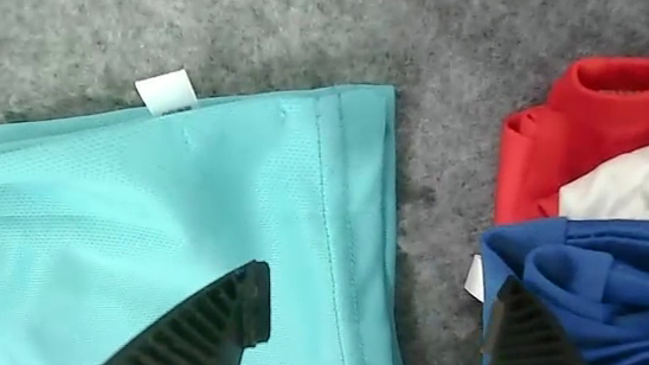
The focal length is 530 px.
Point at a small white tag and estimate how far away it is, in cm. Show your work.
Location: (168, 91)
Opposite edges: (142, 100), (192, 86)
Size in pixels = √((192 − 142)² + (100 − 86)²) = 52 px
True size ≈ 1.6 cm
Distance from the camera = focal length × true size / size in pixels = 530 × 1.6 / 52 = 16.3 cm
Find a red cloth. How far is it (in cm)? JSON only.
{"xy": [610, 108], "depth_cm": 13.0}
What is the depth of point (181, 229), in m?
0.19
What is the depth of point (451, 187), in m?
0.18
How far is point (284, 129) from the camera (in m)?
0.17
